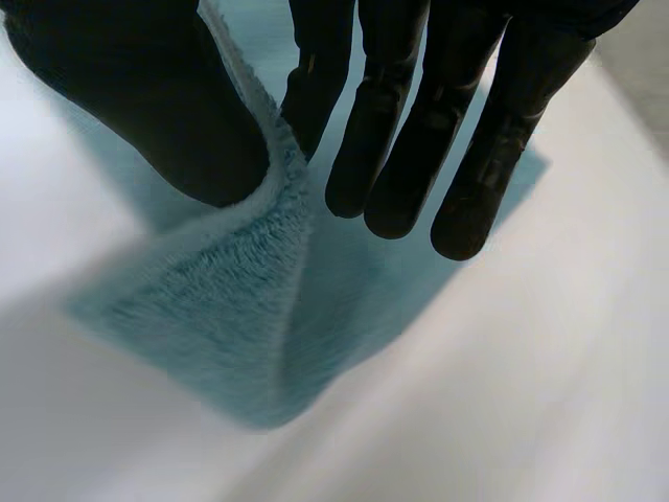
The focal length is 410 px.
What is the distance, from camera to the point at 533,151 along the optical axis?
0.394 meters

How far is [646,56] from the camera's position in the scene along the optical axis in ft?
1.698

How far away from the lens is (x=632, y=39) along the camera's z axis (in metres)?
0.519
